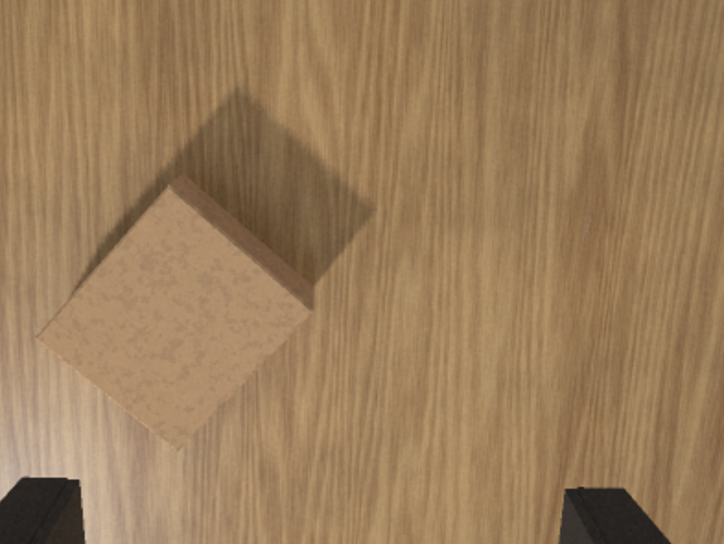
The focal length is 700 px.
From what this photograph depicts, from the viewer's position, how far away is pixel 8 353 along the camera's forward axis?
23.6 cm

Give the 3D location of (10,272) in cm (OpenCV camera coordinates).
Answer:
(-11.7, 0.0, 22.8)

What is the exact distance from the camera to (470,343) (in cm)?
24.6

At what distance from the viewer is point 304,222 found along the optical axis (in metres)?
0.230

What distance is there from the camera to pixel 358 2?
0.212 m

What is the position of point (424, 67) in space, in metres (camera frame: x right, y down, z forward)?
(0.020, -0.064, 0.219)

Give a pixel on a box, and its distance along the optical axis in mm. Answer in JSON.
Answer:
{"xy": [179, 314], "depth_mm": 211}

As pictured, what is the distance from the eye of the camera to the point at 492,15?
21.6 cm

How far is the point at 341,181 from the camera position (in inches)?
8.94

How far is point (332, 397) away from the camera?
24.8 cm

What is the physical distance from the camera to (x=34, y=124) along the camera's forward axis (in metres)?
0.215
